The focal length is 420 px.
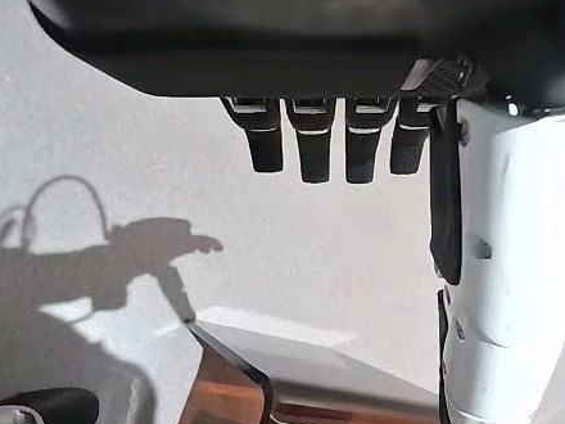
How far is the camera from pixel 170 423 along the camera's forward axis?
612mm

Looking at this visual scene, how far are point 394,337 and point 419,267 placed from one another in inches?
6.65

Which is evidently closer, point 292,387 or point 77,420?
point 292,387

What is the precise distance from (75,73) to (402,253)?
0.681 metres

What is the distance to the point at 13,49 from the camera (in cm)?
62.9

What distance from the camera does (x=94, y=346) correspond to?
59.3 centimetres

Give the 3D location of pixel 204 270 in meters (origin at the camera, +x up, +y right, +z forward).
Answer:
(-0.093, -0.121, 0.678)

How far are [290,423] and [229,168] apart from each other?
49.4cm

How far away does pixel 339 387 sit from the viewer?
36.2 centimetres

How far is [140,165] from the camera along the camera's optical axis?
0.670m

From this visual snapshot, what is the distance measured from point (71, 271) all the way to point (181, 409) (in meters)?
0.248

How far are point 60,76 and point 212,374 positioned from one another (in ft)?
1.624

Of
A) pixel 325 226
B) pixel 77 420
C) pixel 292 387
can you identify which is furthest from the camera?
pixel 325 226

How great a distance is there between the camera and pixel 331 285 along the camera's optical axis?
78.1 centimetres

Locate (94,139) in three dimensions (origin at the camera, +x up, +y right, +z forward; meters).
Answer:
(0.108, -0.273, 0.650)

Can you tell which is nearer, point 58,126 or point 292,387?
point 292,387

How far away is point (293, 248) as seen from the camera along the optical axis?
76.0cm

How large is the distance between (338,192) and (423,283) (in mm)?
292

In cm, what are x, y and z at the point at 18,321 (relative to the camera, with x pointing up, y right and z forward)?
(-13.7, -32.4, 56.4)

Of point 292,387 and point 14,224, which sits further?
point 14,224

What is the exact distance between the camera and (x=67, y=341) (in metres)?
0.582

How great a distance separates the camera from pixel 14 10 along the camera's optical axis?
639mm

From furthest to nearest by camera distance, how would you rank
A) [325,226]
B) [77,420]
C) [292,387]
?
[325,226]
[77,420]
[292,387]
